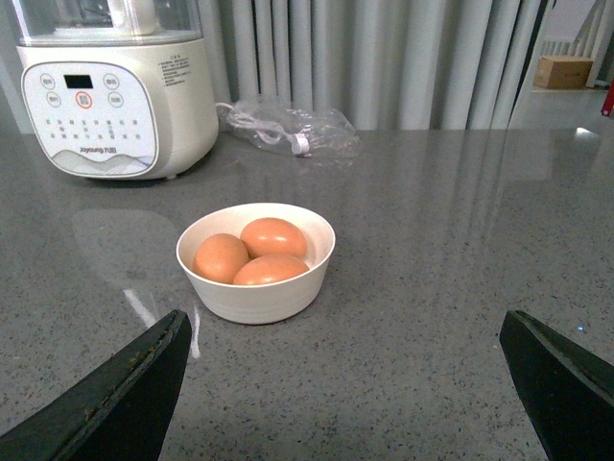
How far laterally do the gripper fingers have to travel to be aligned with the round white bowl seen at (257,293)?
left 4.1 cm
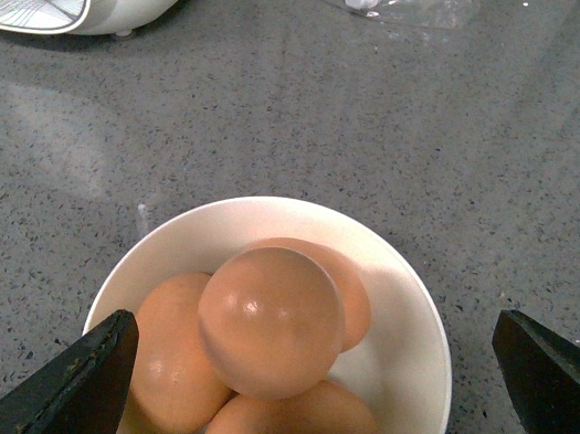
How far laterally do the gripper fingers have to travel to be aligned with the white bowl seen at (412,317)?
right 4.3 cm
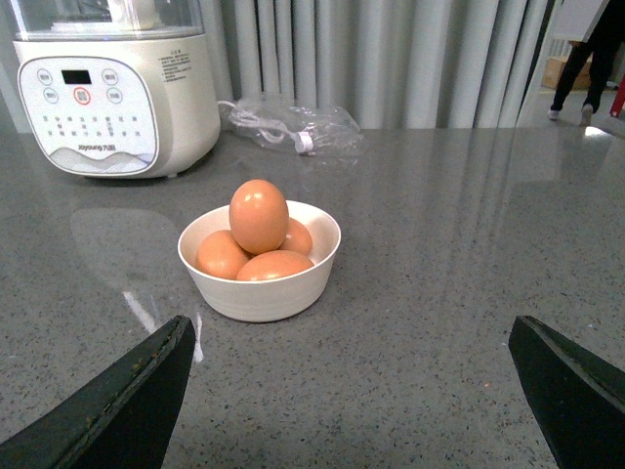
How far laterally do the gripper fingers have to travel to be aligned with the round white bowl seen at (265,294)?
left 3.9 cm
